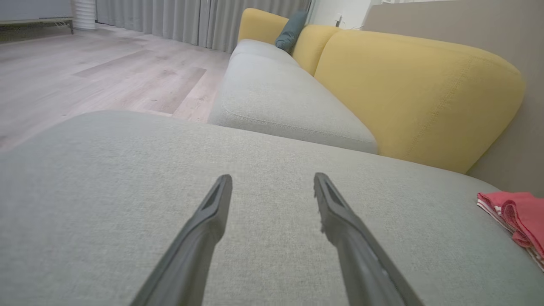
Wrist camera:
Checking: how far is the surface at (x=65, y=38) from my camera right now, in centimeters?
It's roughly 192.6 centimeters from the lens.

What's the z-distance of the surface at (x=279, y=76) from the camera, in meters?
I'd estimate 0.961 meters.

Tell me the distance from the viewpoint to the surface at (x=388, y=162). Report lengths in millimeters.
Roughly 462 millimeters from the viewpoint.

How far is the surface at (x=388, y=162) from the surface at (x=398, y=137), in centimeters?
approx 28.0 centimeters

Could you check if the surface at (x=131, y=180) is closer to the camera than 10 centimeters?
no

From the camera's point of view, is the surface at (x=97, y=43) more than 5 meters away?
no

